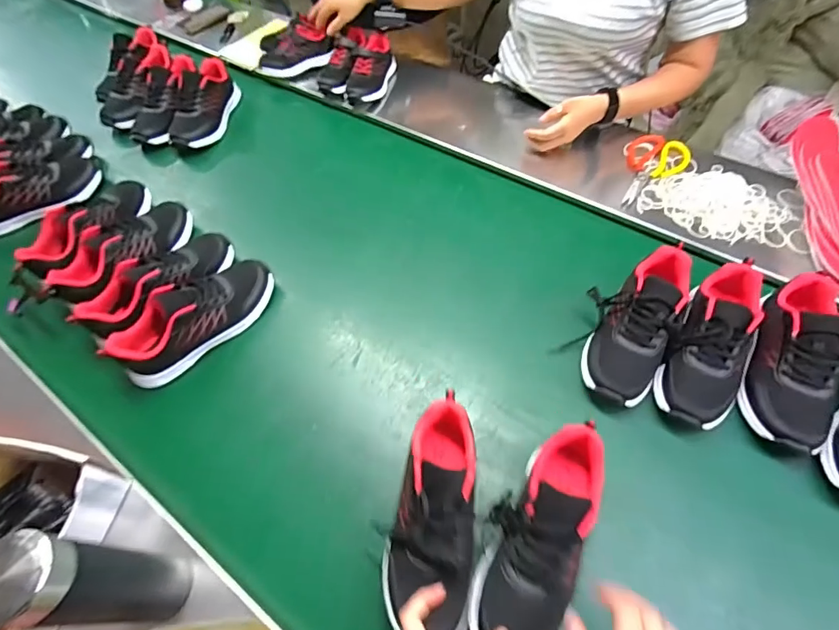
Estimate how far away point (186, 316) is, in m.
0.645
